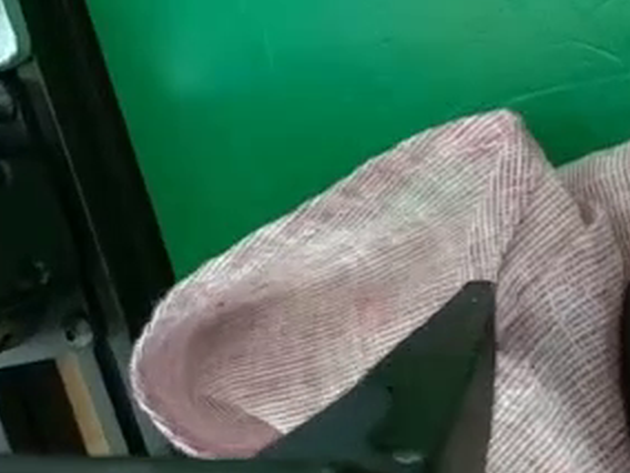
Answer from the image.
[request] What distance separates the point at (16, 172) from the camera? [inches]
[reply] 6.7 in
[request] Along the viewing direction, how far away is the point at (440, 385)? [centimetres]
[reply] 7.1 cm
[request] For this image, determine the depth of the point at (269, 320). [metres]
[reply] 0.141 m
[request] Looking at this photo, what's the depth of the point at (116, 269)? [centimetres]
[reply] 18.2 cm
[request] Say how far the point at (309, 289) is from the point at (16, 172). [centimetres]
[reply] 7.4 cm
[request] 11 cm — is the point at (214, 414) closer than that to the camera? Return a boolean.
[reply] false
